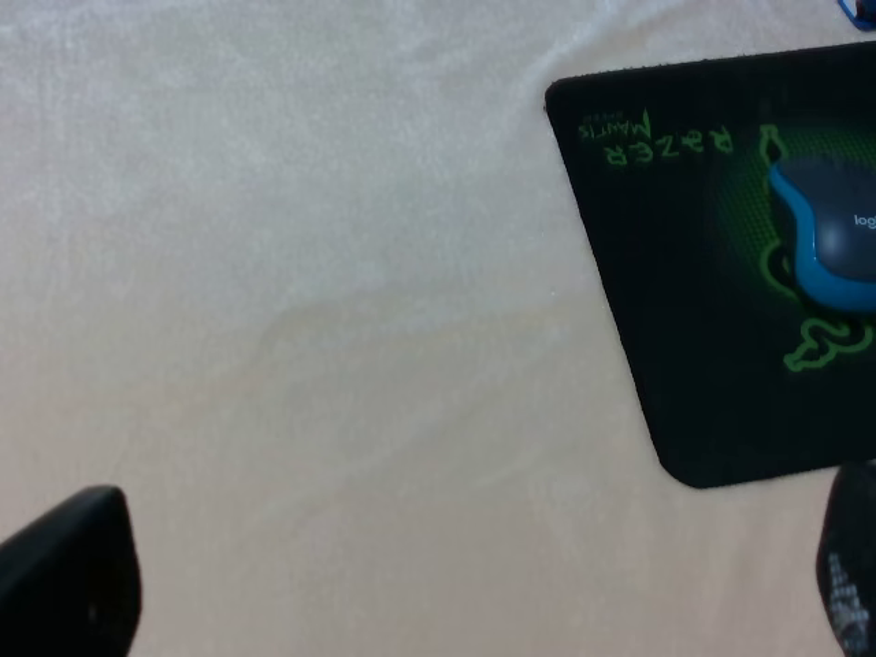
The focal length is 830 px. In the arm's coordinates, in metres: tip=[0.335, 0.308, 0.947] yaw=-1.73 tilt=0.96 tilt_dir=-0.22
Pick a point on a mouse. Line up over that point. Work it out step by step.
Mouse: at (823, 195)
Spot straight below the gripper: below the image
Gap right in the image ~ 0.193 m
Gap up in the image ~ 0.224 m
Image right, in the arm's axes = (cos(yaw), sin(yaw)) = (cos(-1.73), sin(-1.73)) = (-0.159, -0.987)
Image up, in the arm's axes = (-sin(yaw), cos(yaw)) = (0.987, -0.159)
Move = gap right * image right + gap up * image up = 0.193 * (-0.159, -0.987) + 0.224 * (0.987, -0.159) = (0.190, -0.226) m
Goal = tip + move = (0.335, 0.308) + (0.190, -0.226) = (0.525, 0.082) m
Distance to move = sqrt(0.190**2 + (-0.226)**2) = 0.295 m
Lined up already (within 0.02 m)? 0.295 >= 0.02, so no
